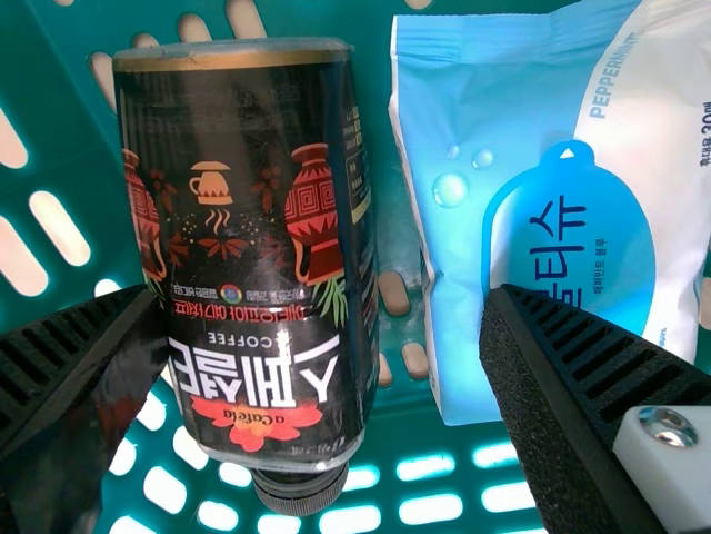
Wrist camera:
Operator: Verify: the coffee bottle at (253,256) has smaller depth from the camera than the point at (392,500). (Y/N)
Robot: Y.
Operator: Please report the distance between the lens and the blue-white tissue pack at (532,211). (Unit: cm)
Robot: 10.9 centimeters.
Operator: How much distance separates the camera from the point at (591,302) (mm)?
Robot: 117 millimeters.
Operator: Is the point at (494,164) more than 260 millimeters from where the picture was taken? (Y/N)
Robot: N.
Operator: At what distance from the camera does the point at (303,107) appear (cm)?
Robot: 9.5 centimeters.
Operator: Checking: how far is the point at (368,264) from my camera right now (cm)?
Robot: 13.0 centimeters.
